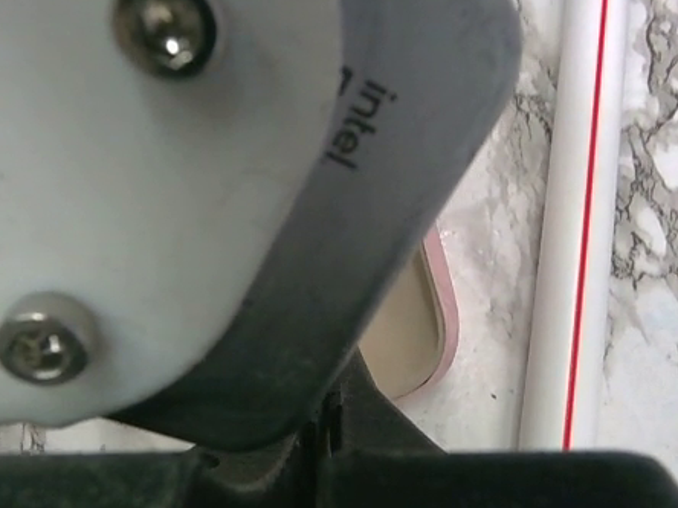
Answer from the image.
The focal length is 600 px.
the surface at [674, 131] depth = 9.6 inches
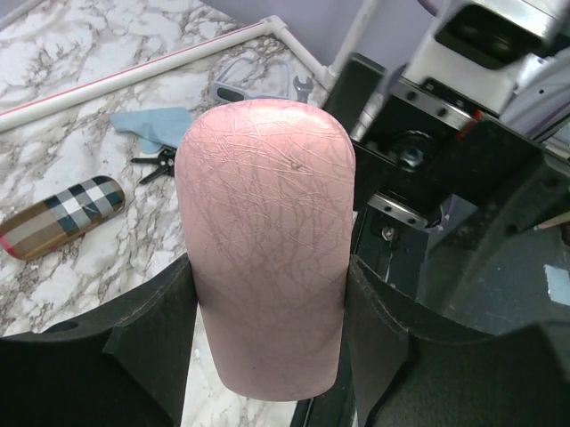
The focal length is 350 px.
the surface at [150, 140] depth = 22.9 inches
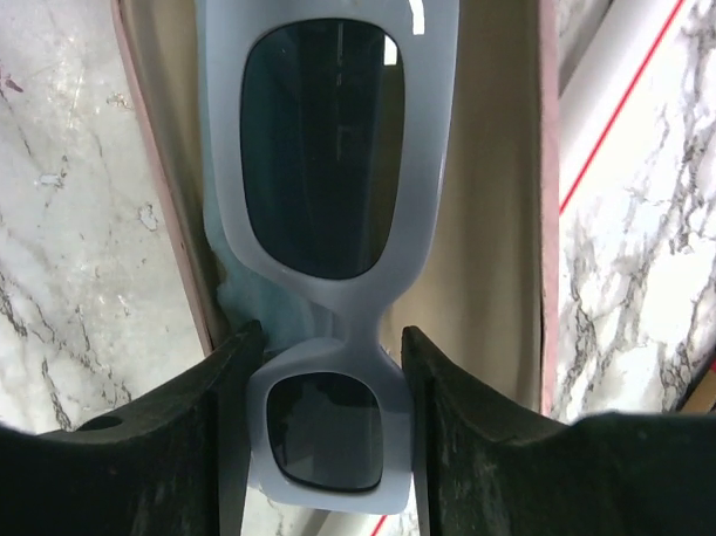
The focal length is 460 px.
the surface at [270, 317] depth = 4.7 inches
